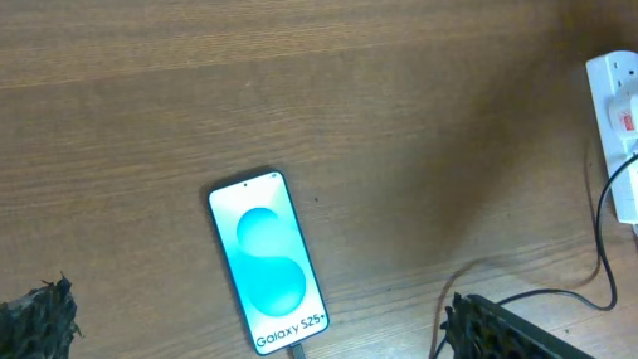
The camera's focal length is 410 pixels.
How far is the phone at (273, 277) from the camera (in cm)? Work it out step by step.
Real size ≈ 15.6 cm
Edges: (243, 181), (294, 341)
Size in pixels = √((294 - 243)² + (341 - 181)²) = 168 px
Depth = focal length · real size / size in pixels = 410 · 15.6 / 168 = 38.1 cm
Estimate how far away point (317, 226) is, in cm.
40.1
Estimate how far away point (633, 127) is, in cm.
45.4
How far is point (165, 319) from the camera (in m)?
0.358
